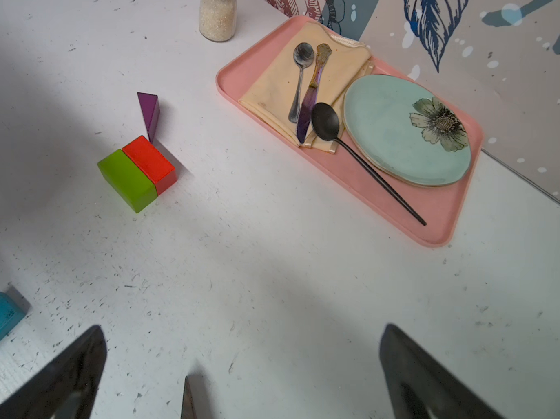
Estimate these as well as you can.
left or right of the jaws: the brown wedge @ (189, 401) left
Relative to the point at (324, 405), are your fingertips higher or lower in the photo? higher
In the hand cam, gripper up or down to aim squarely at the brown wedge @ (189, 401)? down
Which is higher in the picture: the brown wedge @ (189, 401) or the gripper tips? the gripper tips
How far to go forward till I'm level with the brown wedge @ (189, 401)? 0.060 m
